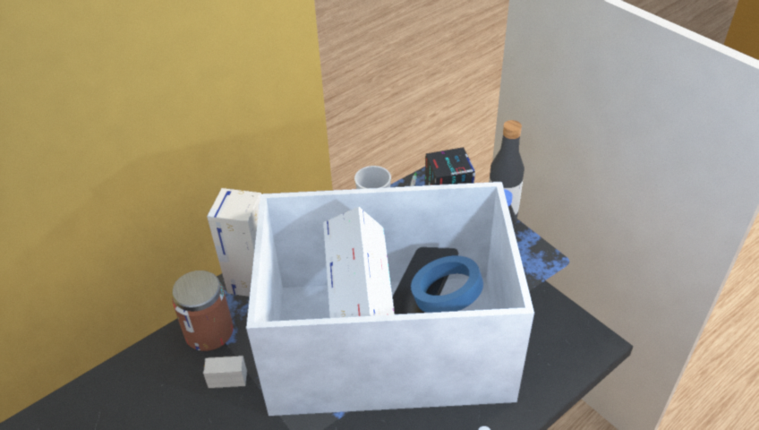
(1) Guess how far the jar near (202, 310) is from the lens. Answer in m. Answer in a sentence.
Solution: The jar near (202, 310) lies at roughly 1.14m from the camera.
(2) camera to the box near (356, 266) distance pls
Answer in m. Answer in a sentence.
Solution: The depth of the box near (356, 266) is 1.06m.
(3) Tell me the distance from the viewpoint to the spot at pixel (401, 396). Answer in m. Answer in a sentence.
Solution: The camera is separated from the spot at pixel (401, 396) by 1.10m.
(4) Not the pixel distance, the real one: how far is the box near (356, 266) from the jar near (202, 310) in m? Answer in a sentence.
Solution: The 3D distance between the box near (356, 266) and the jar near (202, 310) comes to 0.27m.
